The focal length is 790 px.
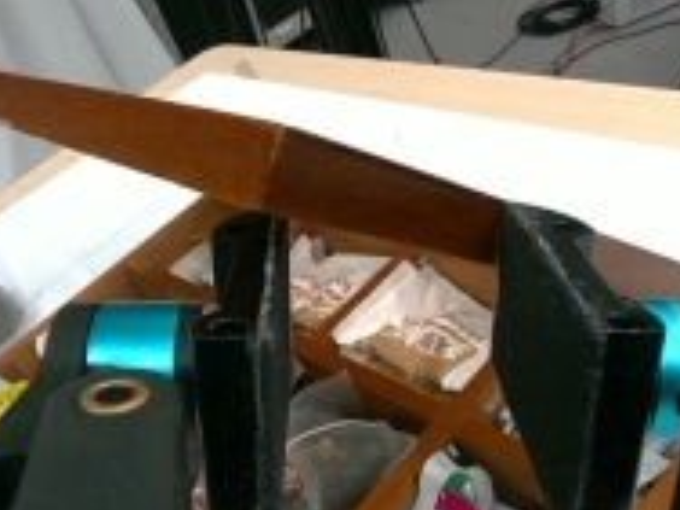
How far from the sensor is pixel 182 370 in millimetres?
79

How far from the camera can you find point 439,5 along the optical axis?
7.892 ft

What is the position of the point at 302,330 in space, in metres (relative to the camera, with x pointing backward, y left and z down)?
(-0.287, 0.014, 0.028)

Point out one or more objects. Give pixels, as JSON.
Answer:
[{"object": "glass-paned wooden lid", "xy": [110, 124]}]

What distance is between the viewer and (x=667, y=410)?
8.2 centimetres

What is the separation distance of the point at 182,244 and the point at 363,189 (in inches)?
11.11

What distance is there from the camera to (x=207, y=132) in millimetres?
100

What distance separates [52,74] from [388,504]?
1849mm

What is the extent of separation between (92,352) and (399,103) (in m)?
0.460

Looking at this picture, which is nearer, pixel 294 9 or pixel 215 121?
pixel 215 121

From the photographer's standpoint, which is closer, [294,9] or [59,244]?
[59,244]

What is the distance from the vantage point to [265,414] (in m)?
0.080

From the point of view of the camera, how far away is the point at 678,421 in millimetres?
81

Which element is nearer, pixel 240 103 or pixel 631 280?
pixel 631 280

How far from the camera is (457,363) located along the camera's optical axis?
0.814 feet

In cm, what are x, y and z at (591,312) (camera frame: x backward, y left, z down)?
(-8.3, -2.6, 0.6)

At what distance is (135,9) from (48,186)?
143.4 cm

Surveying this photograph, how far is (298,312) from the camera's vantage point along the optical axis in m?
0.299
